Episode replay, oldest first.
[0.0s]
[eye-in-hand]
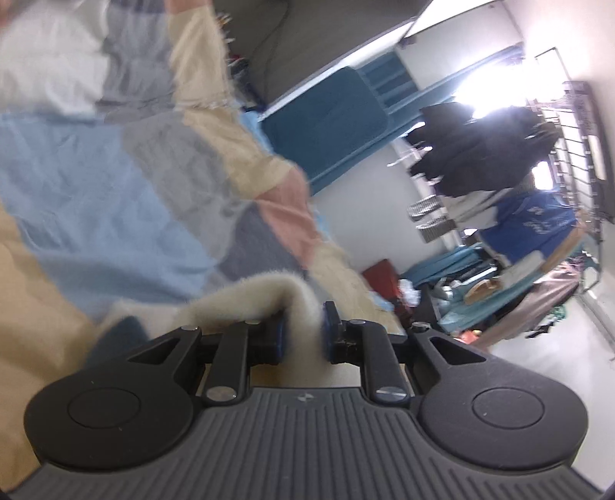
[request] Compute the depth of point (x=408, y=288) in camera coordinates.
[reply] ~203.8 cm
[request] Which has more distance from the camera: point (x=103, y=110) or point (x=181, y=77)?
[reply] point (x=181, y=77)
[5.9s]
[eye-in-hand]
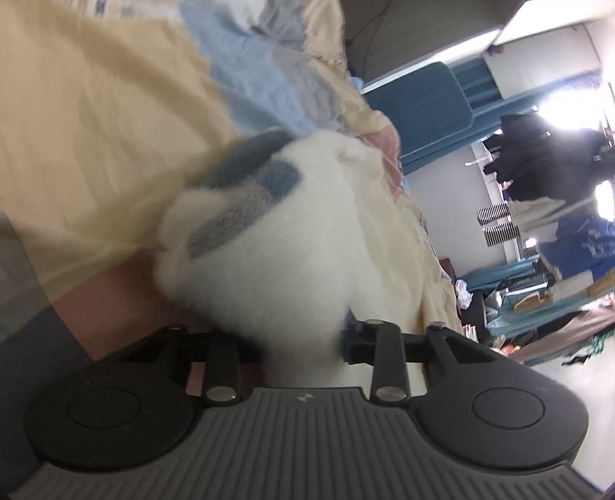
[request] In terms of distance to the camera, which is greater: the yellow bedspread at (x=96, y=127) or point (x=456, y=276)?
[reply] point (x=456, y=276)
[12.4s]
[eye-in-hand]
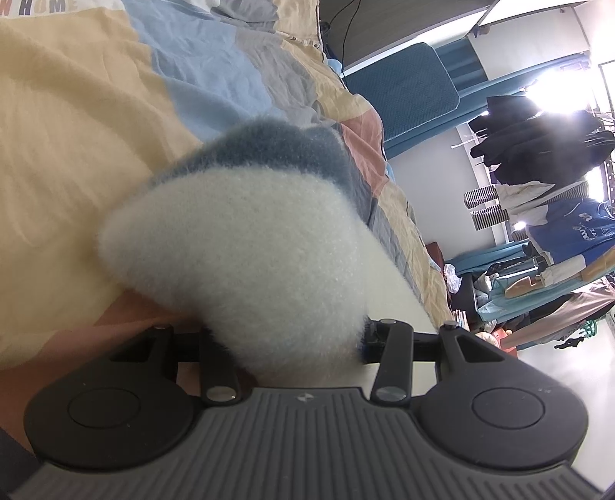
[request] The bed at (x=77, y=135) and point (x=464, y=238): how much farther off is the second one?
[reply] ~208.1 cm
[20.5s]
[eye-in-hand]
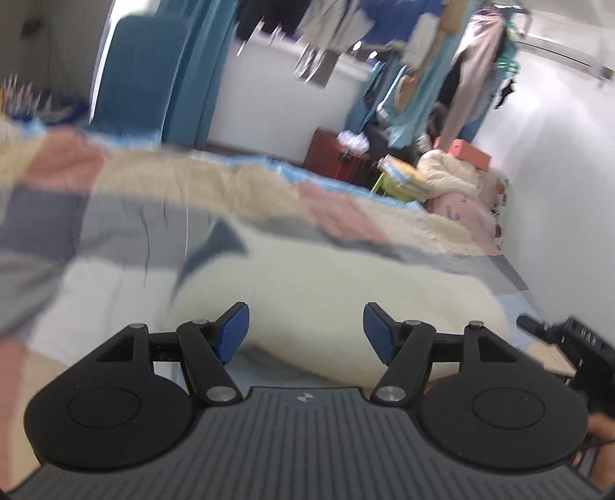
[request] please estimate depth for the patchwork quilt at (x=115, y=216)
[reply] ~38.5 cm
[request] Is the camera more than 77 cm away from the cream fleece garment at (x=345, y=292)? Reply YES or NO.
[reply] NO
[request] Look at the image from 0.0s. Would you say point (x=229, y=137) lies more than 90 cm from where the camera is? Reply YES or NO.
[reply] NO
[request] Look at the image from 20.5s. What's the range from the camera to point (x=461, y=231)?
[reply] ~83.1 cm
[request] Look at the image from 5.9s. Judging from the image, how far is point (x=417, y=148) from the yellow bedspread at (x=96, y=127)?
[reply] ~132.9 cm
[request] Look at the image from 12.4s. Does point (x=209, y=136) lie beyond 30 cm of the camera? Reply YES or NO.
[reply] NO
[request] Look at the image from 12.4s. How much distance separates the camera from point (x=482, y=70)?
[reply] ~143.8 cm
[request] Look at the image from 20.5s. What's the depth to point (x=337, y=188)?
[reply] ~74.8 cm
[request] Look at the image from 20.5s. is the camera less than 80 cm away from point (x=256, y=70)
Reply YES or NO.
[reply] NO
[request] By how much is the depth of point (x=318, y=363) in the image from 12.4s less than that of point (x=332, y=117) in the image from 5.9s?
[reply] 37.2 cm
